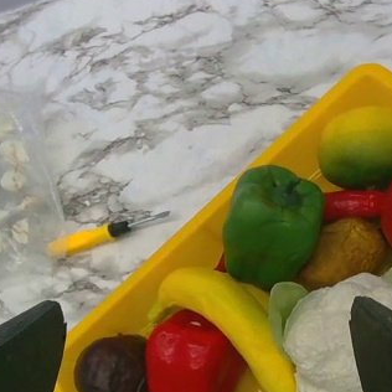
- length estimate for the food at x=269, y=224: 9.1 centimetres.
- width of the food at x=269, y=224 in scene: 6.4 centimetres.
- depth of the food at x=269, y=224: 33.1 centimetres.
